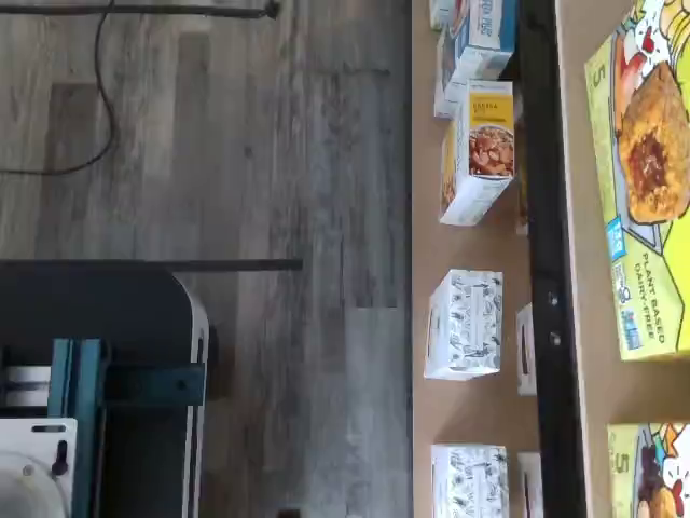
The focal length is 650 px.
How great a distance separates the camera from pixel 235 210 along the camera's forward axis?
1.048 meters

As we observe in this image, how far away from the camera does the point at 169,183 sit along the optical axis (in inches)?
41.71

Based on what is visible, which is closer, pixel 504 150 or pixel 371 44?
pixel 504 150

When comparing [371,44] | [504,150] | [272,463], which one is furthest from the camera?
[371,44]

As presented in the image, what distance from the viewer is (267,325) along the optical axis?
101.3cm

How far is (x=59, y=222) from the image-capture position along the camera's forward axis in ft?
3.458

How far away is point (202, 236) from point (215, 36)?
0.349 metres

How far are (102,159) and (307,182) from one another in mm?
339

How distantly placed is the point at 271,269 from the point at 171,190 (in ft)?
0.690

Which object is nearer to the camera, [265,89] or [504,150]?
[504,150]

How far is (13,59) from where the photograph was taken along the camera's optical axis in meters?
1.106

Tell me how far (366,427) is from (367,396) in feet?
0.151

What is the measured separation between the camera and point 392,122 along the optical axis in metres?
1.072

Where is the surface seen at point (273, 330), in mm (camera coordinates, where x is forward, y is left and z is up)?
(1011, 126, -93)

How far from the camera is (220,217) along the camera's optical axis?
1.047 metres

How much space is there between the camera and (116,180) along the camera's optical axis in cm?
106.4

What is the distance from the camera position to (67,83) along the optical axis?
1097mm

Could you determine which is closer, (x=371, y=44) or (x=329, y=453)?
(x=329, y=453)

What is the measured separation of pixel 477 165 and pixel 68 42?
2.561 feet

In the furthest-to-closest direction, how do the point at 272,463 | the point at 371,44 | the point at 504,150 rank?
the point at 371,44
the point at 272,463
the point at 504,150

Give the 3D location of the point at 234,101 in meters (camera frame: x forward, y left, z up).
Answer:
(1.084, 0.199, 0.280)

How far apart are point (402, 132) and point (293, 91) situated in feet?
0.640

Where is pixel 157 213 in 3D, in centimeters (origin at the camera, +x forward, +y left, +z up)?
(105.1, 31.6, 9.3)
